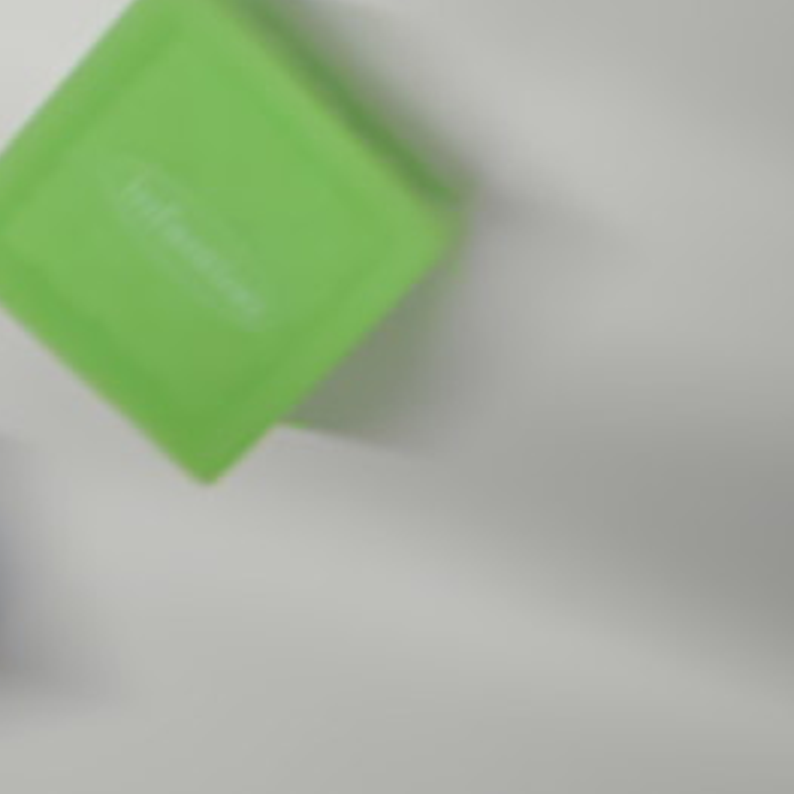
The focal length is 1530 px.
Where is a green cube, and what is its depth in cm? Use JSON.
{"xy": [200, 224], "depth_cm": 22.0}
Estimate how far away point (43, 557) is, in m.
0.289
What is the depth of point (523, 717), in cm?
29.9
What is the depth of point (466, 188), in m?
0.270
